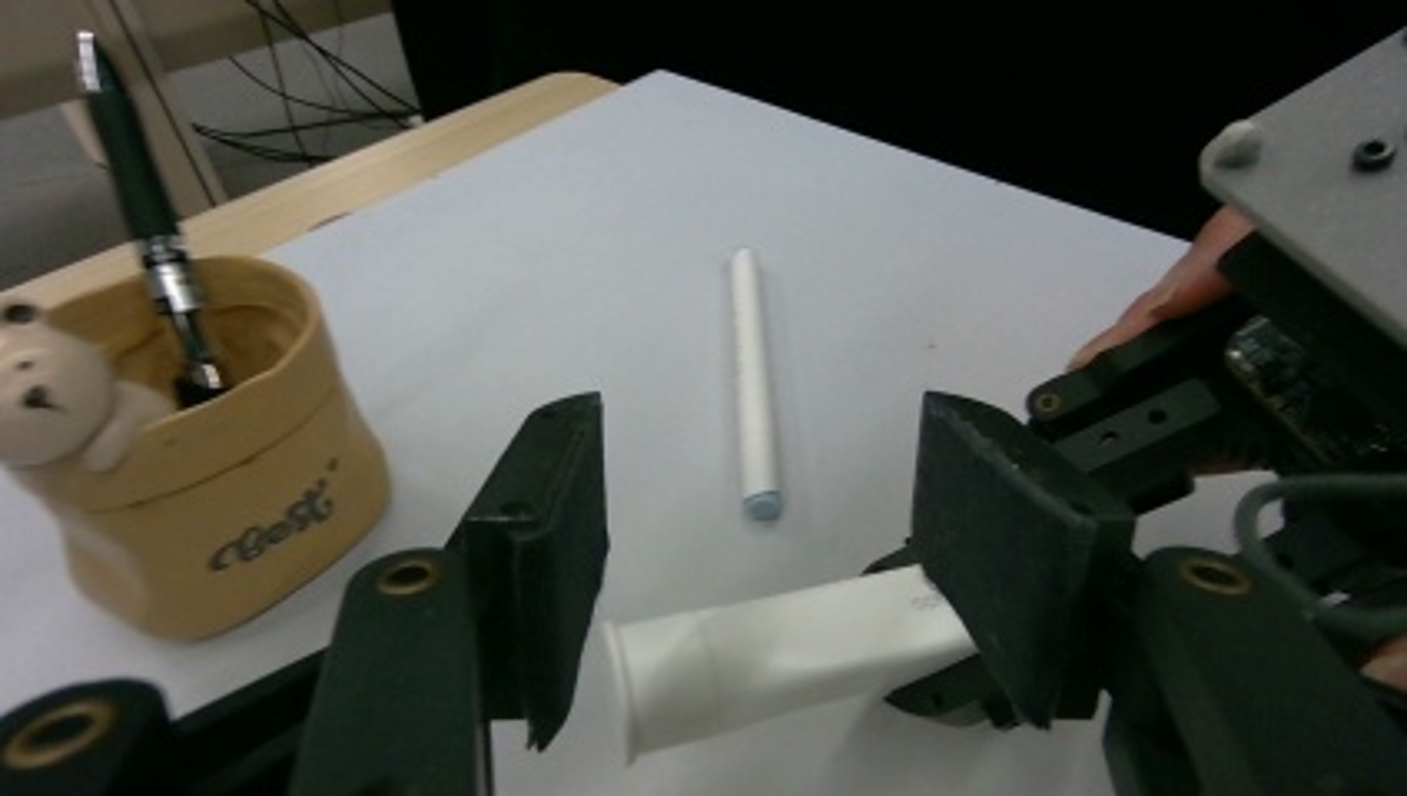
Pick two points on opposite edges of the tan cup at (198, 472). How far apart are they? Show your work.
True size ≈ 9.8 cm
Edges: (116, 283), (259, 611)
Size in pixels = √((259 - 116)² + (611 - 283)²) = 358 px
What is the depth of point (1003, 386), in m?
0.288
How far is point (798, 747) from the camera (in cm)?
18.9
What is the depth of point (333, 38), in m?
2.043
